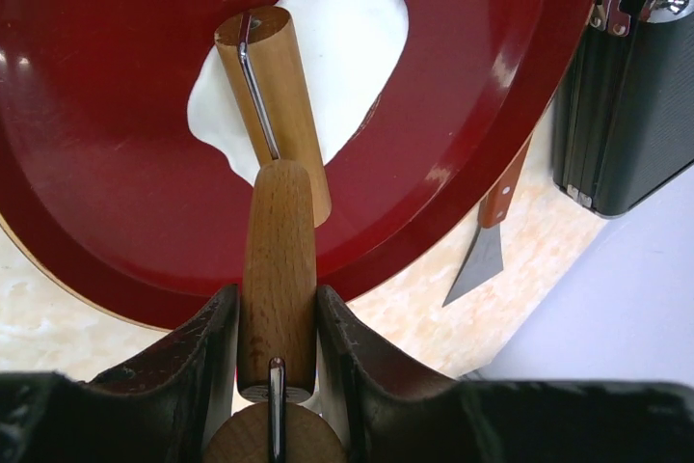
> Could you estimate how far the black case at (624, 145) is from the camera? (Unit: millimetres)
270 millimetres
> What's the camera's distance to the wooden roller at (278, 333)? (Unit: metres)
0.121 metres
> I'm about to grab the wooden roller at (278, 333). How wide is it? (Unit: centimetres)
2.3 centimetres
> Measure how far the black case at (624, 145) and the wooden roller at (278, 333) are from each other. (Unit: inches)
11.1 inches
